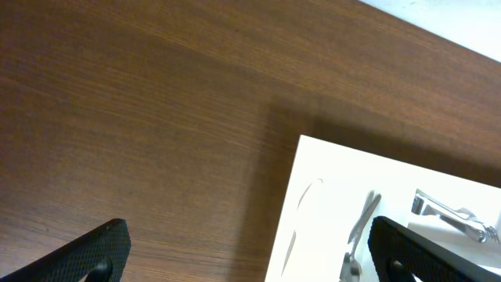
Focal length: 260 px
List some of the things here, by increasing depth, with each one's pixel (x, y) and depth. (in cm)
- white tray: [329, 183]; 35.8 cm
- silver metal spoon: [351, 271]; 37.0 cm

